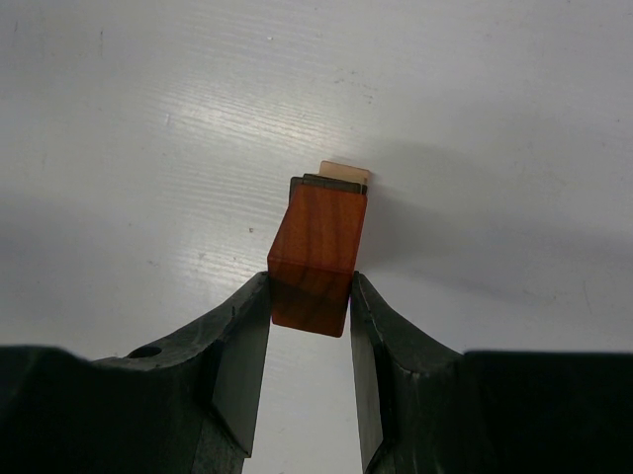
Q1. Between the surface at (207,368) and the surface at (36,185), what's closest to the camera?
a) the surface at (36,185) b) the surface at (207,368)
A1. b

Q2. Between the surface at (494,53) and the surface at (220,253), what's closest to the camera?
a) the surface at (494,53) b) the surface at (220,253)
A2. a

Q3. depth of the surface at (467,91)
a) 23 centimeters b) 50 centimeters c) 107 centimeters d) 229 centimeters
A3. a

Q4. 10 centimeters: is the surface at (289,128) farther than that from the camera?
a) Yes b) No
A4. a

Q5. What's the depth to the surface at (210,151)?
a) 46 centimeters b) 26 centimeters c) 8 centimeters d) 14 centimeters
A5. b

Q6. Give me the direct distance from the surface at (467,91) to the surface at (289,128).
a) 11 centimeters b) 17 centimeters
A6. a

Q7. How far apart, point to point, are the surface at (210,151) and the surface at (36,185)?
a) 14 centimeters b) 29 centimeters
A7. a

